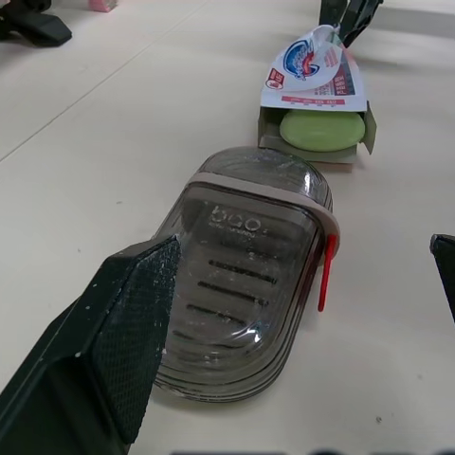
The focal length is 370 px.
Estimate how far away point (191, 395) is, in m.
0.116
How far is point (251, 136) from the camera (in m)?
0.226
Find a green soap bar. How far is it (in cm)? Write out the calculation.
Location: (322, 129)
Edge pixels: (279, 130), (364, 133)
Apparent span = sqrt((364 - 279)^2 + (133 - 130)^2) = 85 px
Real span: about 4.8 cm
Depth = focal length * real span / apparent span = 370 * 4.8 / 85 = 20.9 cm
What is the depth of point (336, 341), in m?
0.132
